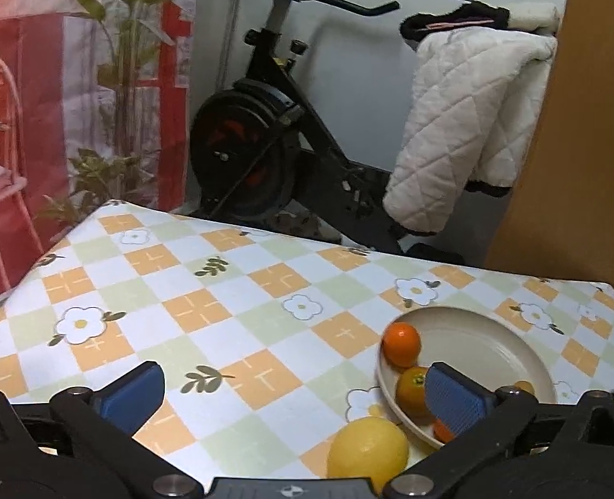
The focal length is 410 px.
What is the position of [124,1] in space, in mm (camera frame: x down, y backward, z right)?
(-582, -741, -414)

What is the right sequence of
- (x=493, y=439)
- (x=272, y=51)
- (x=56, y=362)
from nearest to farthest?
(x=493, y=439) → (x=56, y=362) → (x=272, y=51)

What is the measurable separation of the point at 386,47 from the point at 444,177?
658 mm

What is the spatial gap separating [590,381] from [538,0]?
3.603ft

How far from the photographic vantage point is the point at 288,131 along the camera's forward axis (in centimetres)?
122.3

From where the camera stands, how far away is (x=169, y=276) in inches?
17.76

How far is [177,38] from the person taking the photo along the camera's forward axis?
92.9 cm

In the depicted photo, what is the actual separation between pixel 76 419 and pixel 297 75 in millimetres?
1534

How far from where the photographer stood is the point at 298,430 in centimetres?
30.8

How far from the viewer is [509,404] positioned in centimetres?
8.8

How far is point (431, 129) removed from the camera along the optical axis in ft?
2.72

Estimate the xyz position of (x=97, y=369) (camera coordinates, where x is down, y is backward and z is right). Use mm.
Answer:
(107, -319, -189)

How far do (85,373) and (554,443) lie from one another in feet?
1.18

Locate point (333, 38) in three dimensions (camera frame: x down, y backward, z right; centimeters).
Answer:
(-76.1, -131.7, 9.8)

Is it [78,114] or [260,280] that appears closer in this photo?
[260,280]

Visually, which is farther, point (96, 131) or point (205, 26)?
point (205, 26)

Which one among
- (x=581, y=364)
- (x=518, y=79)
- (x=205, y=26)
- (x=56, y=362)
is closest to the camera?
(x=56, y=362)

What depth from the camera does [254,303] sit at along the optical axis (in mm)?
437

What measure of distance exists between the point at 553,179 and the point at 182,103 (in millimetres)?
936

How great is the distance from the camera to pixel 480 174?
0.86 metres

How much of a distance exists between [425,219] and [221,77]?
1.08m

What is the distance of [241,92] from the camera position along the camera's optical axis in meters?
1.25

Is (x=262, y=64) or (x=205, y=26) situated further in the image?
(x=205, y=26)
